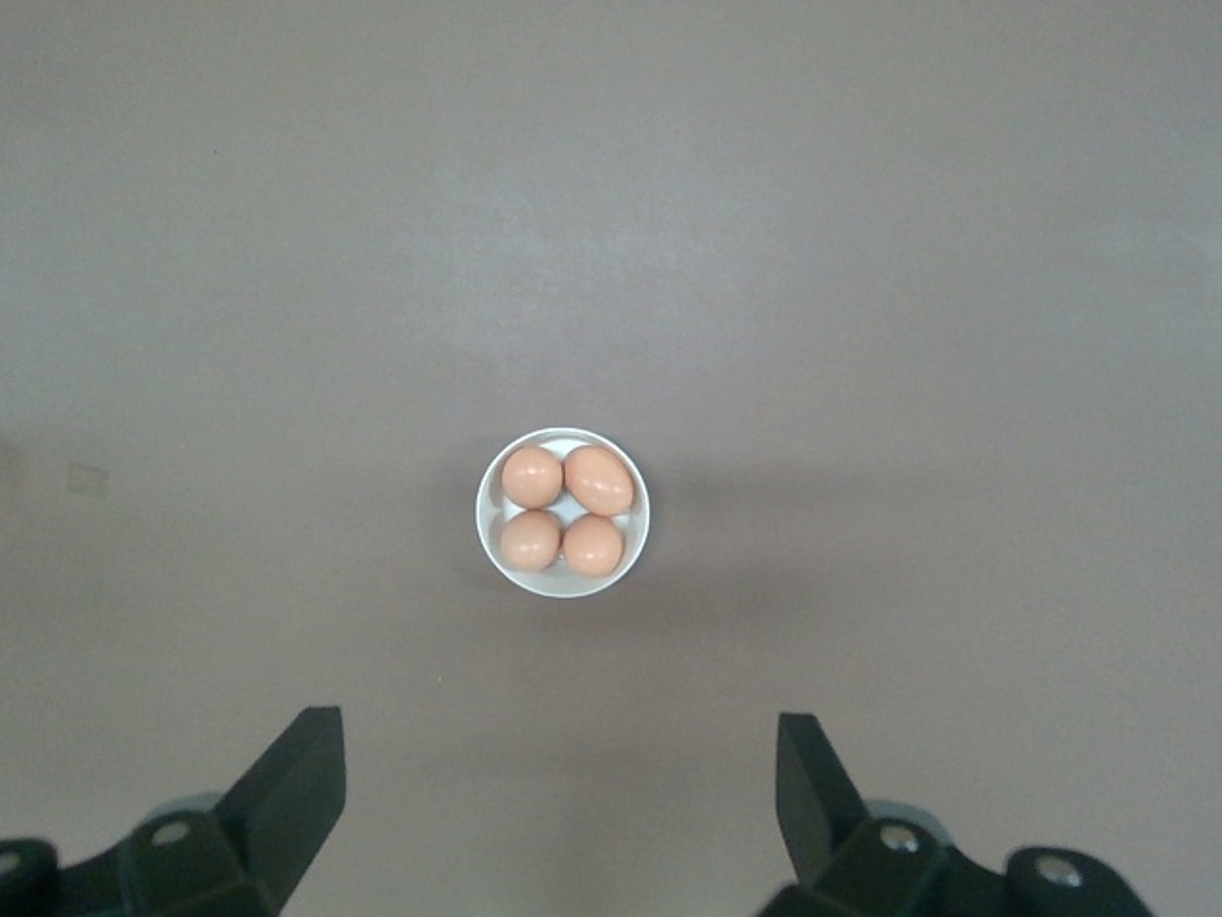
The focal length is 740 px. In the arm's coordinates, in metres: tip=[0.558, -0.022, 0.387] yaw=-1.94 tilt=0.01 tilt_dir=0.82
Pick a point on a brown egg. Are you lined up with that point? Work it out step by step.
Brown egg: at (596, 476)
Going straight down, the gripper lands at: (599, 492)
Error right in the image ≈ -0.002 m
Error up in the image ≈ 0.011 m
Image right, in the arm's axes = (cos(yaw), sin(yaw)) = (cos(-1.94), sin(-1.94)) = (-0.361, -0.933)
Image up, in the arm's axes = (-sin(yaw), cos(yaw)) = (0.933, -0.361)
Move = error right · image right + error up · image up = -0.002 · (-0.361, -0.933) + 0.011 · (0.933, -0.361) = (0.011, -0.002) m
Target = tip + move = (0.558, -0.022) + (0.011, -0.002) = (0.569, -0.024) m
Distance to move = √(0.011² + (-0.002)²) = 0.011 m
Lined up (within 0.02 m)? 0.011 < 0.02, so yes
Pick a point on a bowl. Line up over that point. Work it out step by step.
Bowl: at (558, 581)
Going straight down, the gripper lands at: (599, 492)
Error right in the image ≈ -0.030 m
Error up in the image ≈ -0.064 m
Image right, in the arm's axes = (cos(yaw), sin(yaw)) = (cos(-1.94), sin(-1.94)) = (-0.361, -0.933)
Image up, in the arm's axes = (-sin(yaw), cos(yaw)) = (0.933, -0.361)
Move = error right · image right + error up · image up = -0.030 · (-0.361, -0.933) + (-0.064) · (0.933, -0.361) = (-0.049, 0.051) m
Target = tip + move = (0.558, -0.022) + (-0.049, 0.051) = (0.509, 0.029) m
Distance to move = √((-0.049)² + 0.051²) = 0.071 m
Already lined up (within 0.02 m)? 0.071 ≥ 0.02, so no
